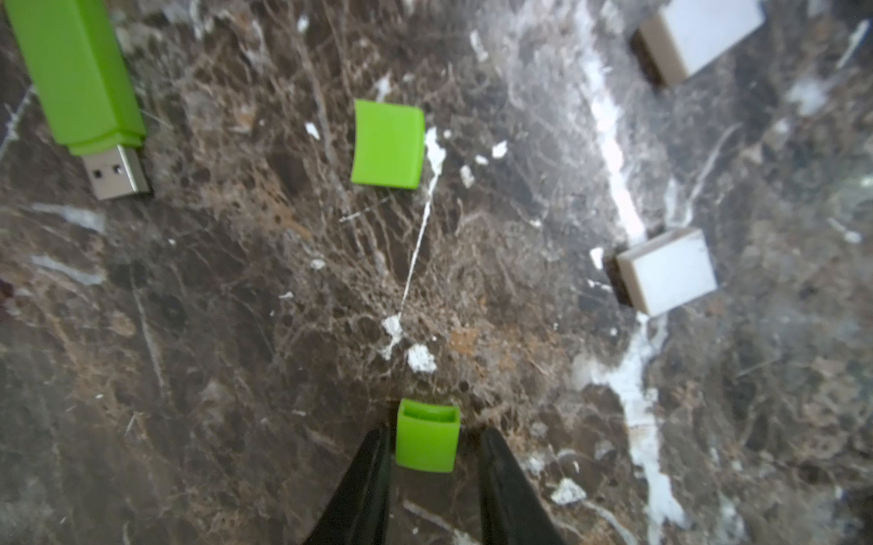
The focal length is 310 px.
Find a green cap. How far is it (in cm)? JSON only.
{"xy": [427, 443], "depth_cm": 9.0}
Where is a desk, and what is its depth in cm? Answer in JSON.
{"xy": [236, 306], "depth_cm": 9.5}
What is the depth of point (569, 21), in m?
0.075
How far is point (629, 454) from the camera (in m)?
0.095
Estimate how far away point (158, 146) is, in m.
0.087
